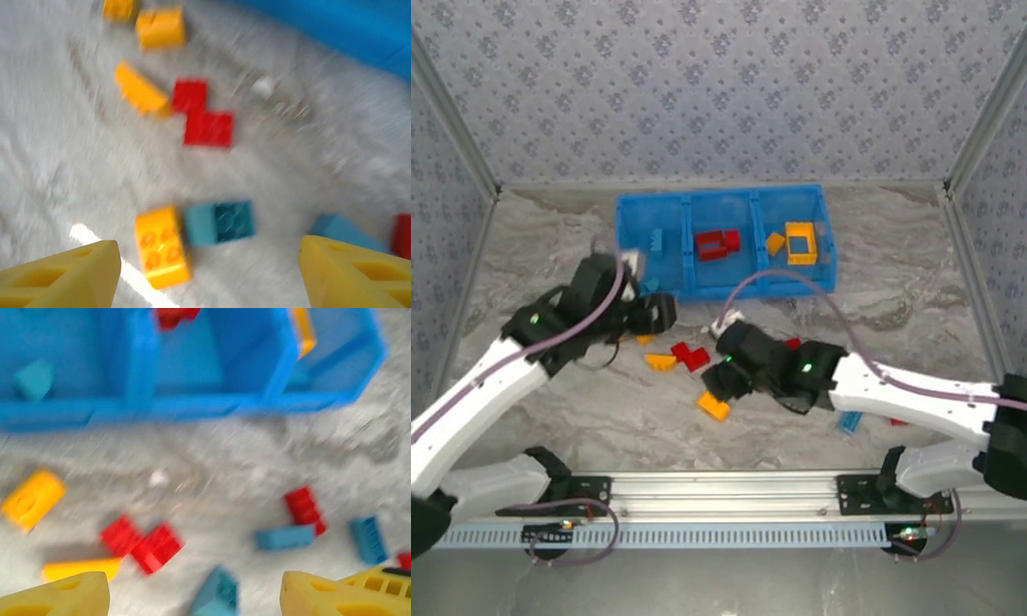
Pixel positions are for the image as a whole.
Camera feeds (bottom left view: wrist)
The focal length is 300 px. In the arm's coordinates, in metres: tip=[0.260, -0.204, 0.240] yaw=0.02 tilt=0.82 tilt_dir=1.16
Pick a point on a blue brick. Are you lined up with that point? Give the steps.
Blue brick: at (216, 596)
Going straight down, the gripper lands at: (99, 570)
Offset right in the picture ~ 0.107 m
Offset up in the picture ~ -0.023 m
Picture right, in the arm's axes = (cos(yaw), sin(yaw)) = (cos(0.02), sin(0.02)) = (1.000, 0.020)
Picture up, in the arm's axes = (-sin(yaw), cos(yaw)) = (-0.020, 1.000)
Move = offset right * picture right + offset up * picture up = 0.107 * (1.000, 0.020) + (-0.023) * (-0.020, 1.000) = (0.107, -0.021) m
New position = tip + move = (0.260, -0.204) + (0.107, -0.021) = (0.367, -0.225) m
Distance to move = sqrt(0.107**2 + (-0.021)**2) = 0.109 m
Lined up (within 0.02 m)? 0.109 >= 0.02, so no
